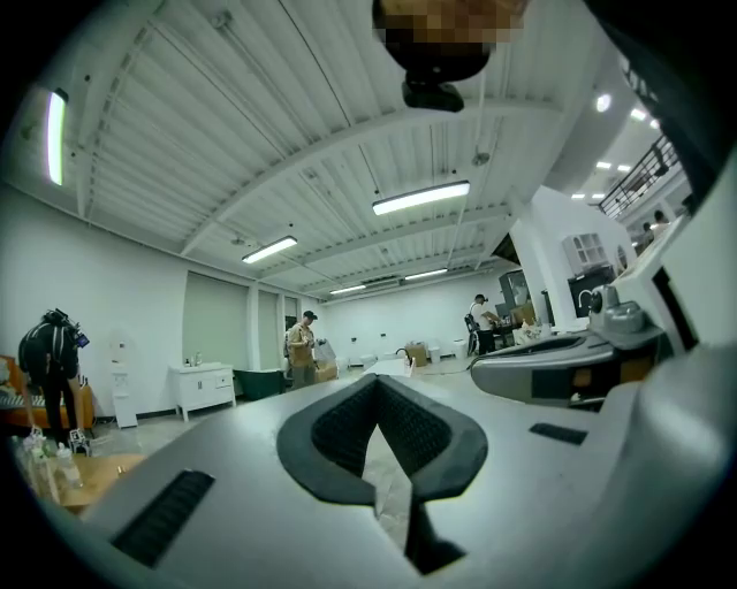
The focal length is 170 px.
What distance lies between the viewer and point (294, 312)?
506.8 cm

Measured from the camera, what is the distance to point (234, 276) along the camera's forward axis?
10.628ft

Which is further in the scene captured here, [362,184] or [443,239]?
[443,239]

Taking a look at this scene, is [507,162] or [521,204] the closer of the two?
[507,162]

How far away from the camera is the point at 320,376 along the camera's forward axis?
337.0cm

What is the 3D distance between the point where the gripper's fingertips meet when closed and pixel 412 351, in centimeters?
504.0

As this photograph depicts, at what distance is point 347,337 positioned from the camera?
5447 mm

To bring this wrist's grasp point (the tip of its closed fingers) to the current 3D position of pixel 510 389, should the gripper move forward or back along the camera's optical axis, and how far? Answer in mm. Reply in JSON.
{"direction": "back", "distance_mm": 29}

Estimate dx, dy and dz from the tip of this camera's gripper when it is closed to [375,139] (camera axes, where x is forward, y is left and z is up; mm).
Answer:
(1220, -12, 1495)

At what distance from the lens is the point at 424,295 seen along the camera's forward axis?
5088 millimetres

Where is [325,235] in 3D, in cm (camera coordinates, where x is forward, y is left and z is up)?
(280.3, 81.9, 96.9)

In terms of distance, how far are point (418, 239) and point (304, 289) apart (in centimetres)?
356.3

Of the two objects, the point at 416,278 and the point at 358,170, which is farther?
the point at 416,278

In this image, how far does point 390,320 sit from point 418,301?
0.998 meters

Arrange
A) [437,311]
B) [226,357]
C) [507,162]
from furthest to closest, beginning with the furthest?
[437,311], [226,357], [507,162]

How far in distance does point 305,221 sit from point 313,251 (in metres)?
0.942

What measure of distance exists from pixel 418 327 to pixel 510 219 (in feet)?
11.973

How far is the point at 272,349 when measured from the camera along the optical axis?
13.141ft

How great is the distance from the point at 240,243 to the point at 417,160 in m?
2.450

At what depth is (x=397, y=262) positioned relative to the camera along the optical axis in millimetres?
4402

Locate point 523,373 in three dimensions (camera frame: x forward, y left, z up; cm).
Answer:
(7.7, -8.7, -4.7)

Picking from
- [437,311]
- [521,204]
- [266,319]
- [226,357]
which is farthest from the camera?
[437,311]

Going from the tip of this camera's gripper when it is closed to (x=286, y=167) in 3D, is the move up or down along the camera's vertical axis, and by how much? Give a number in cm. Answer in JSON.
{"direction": "up", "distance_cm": 121.2}

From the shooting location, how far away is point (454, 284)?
16.164 ft

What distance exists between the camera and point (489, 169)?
168.2 centimetres

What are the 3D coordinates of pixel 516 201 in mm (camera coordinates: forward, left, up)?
(2106, -2244, 1432)

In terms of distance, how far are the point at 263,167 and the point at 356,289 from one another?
397.8cm
